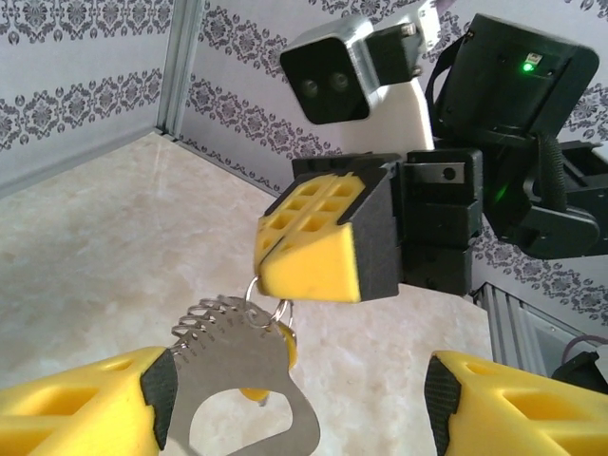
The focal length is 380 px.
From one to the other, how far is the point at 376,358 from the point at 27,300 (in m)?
0.411

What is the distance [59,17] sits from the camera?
469 millimetres

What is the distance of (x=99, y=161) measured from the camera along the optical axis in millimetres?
596

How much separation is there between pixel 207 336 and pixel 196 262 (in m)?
0.371

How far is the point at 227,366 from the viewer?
150 millimetres

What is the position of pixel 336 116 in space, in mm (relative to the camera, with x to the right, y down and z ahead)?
(20, -57, 186)

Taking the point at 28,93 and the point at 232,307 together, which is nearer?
the point at 232,307

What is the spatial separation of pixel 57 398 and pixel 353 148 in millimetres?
170

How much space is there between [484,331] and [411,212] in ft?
1.745

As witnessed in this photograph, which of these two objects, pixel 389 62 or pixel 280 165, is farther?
pixel 280 165

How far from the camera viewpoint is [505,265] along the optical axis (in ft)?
2.313

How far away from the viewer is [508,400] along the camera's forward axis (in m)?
0.071

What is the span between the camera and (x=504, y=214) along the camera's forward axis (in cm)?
24.2

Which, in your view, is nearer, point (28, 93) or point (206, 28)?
point (28, 93)

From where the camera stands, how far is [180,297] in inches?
17.91

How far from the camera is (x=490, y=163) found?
9.48 inches

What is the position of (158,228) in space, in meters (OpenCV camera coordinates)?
(-0.198, -0.004, 0.530)
